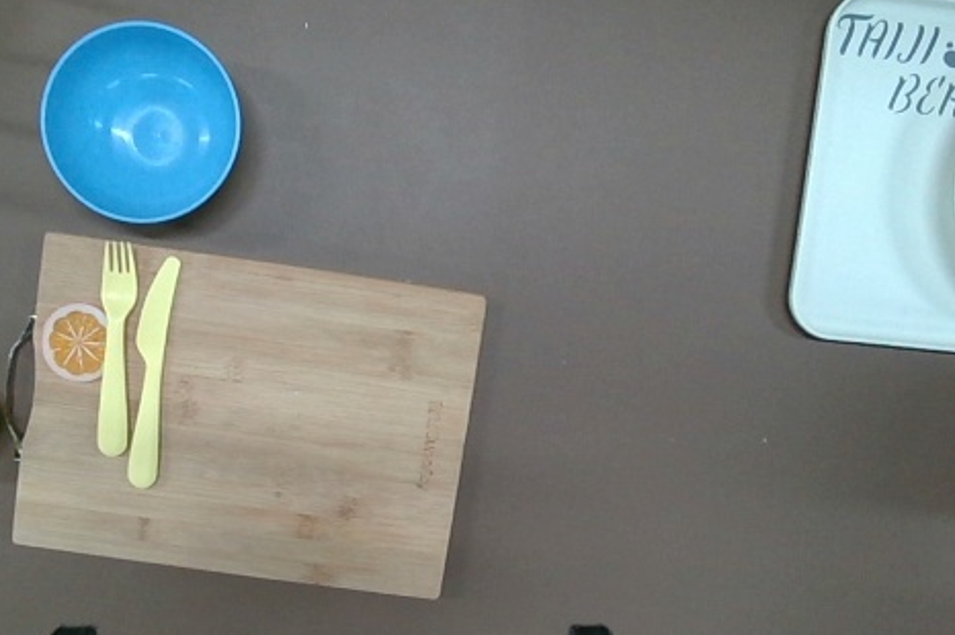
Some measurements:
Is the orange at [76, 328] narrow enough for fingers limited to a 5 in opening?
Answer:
Yes.
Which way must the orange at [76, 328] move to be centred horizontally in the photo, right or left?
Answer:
Right.
